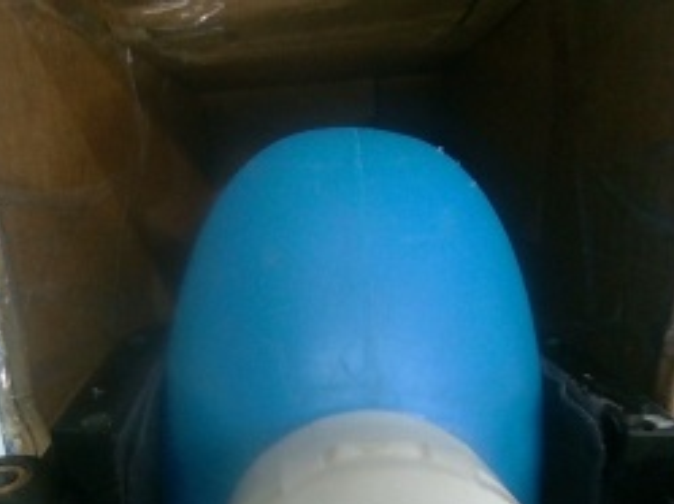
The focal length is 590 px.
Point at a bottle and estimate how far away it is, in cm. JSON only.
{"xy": [355, 364], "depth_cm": 7.0}
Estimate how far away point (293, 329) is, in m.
0.072
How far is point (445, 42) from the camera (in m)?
0.170
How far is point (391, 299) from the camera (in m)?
0.073
